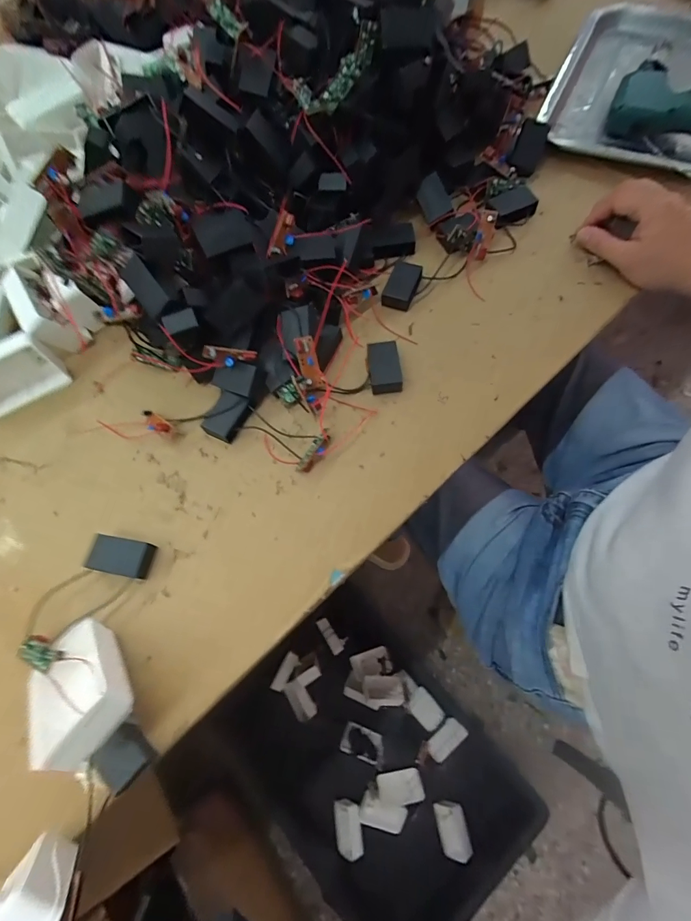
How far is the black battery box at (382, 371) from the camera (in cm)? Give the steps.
Endpoints: (380, 342), (388, 393)
Actual size ≈ 5.0 cm
Size in pixels = √((388 − 380)² + (393 − 342)²) = 52 px
Focal length ≈ 410 px
Distance from the camera = focal length × actual size ÷ size in pixels = 410 × 5.0 ÷ 52 = 39.4 cm
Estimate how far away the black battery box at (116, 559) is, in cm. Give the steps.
Endpoints: (89, 550), (153, 564)
Actual size ≈ 5.5 cm
Size in pixels = √((153 − 89)² + (564 − 550)²) = 66 px
Distance from the camera = focal length × actual size ÷ size in pixels = 410 × 5.5 ÷ 66 = 34.2 cm
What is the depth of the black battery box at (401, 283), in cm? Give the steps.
Endpoints: (411, 263), (392, 309)
Actual size ≈ 5.0 cm
Size in pixels = √((411 − 392)² + (309 − 263)²) = 50 px
Distance from the camera = focal length × actual size ÷ size in pixels = 410 × 5.0 ÷ 50 = 41.0 cm
